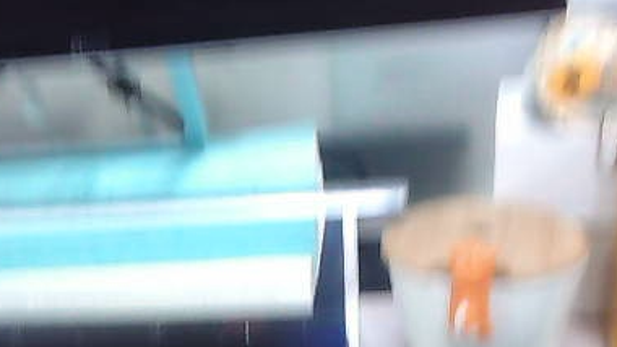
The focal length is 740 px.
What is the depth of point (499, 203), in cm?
42.5
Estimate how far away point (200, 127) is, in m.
0.517
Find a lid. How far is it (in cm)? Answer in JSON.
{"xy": [536, 240], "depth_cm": 38.5}
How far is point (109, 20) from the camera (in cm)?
42.3
